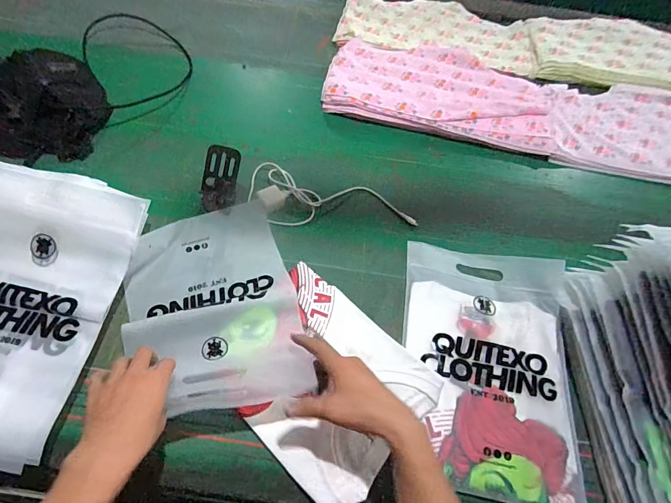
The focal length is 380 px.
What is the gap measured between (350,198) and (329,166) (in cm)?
9.0

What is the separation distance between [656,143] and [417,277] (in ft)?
2.15

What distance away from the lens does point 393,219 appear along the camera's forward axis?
0.71 m

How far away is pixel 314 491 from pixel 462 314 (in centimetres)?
33.4

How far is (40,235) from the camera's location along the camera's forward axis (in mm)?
515

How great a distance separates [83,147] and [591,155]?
102.0 centimetres

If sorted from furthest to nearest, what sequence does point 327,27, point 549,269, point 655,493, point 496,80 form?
point 327,27 → point 496,80 → point 549,269 → point 655,493

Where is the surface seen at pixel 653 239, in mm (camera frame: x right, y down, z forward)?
(387, -15, 515)

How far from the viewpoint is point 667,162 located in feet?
2.85

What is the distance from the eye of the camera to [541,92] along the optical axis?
909mm

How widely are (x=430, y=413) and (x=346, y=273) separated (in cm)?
23.8

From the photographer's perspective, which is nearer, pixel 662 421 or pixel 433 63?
pixel 662 421

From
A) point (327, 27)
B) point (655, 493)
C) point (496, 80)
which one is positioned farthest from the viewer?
point (327, 27)

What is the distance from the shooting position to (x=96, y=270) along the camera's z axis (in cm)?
51.3

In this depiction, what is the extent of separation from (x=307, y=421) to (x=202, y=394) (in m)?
0.14

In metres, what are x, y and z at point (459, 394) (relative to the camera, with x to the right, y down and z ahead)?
(0.168, 0.199, 0.549)

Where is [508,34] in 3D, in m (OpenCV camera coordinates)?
(0.441, -0.567, 1.045)

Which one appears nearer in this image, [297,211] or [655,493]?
[655,493]

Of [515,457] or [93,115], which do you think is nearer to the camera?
[515,457]

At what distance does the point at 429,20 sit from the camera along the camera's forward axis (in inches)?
40.86

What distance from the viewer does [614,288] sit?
1.846 feet

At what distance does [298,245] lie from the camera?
25.54 inches

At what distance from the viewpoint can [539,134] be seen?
33.11 inches
